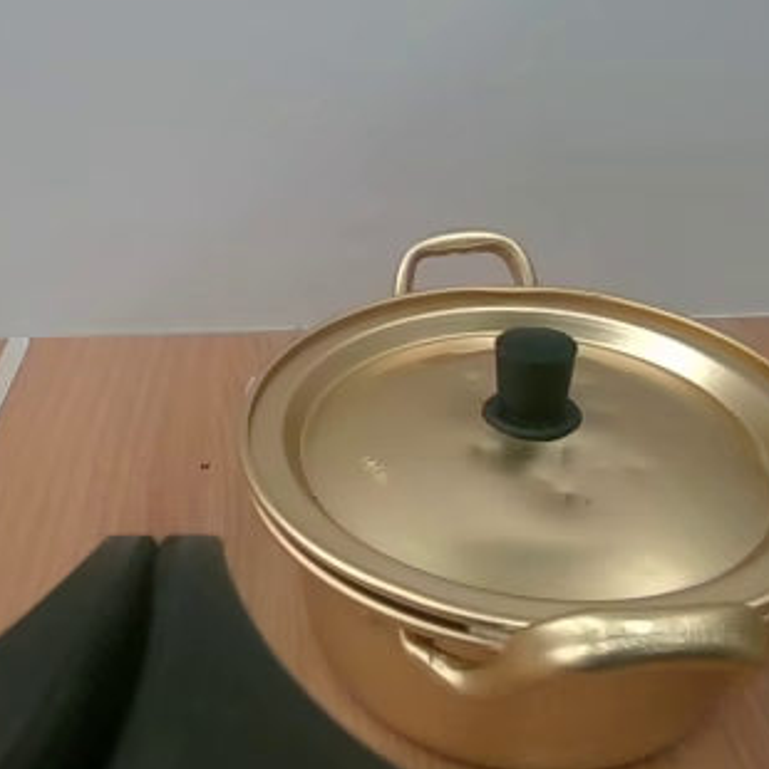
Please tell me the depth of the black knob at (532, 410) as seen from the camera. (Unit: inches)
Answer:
10.6
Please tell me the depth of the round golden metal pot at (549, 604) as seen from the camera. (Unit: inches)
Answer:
8.6
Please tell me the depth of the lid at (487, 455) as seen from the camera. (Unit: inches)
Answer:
10.4
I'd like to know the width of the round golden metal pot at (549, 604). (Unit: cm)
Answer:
16.3
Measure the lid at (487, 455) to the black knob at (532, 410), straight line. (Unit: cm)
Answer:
1.9
